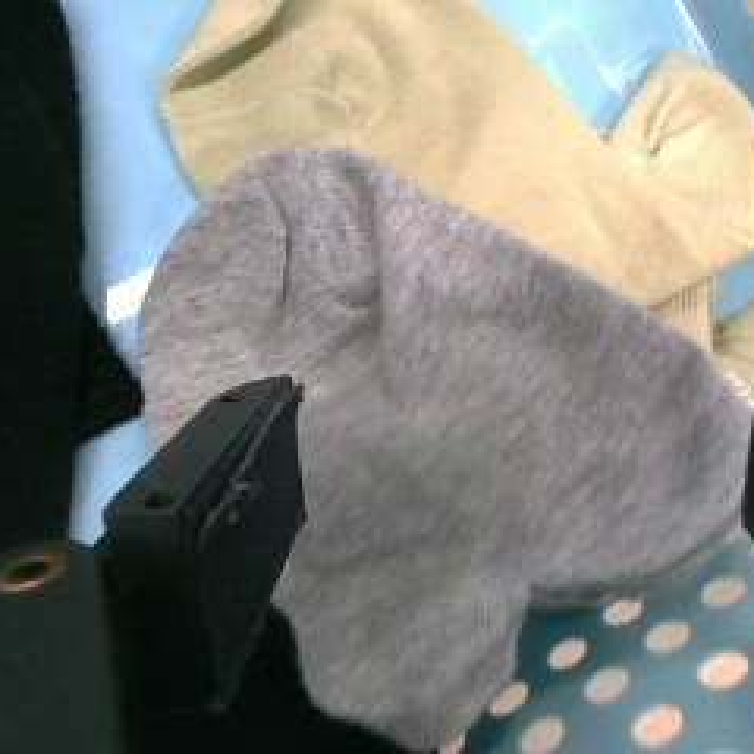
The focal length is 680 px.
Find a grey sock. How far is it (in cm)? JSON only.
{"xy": [526, 425], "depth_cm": 10.8}
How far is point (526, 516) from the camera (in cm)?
10.8
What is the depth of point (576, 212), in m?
0.151
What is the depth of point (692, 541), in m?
0.114
